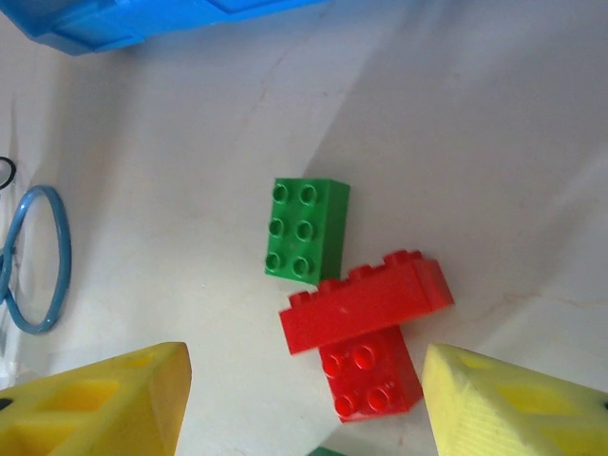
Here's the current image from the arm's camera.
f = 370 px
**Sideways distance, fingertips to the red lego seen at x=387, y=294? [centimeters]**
My estimate is 2.8 centimeters to the right.

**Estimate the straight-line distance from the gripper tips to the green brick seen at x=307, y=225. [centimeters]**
My estimate: 8.1 centimeters.

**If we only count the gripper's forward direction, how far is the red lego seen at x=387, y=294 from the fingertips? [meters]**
0.038 meters from the fingertips.

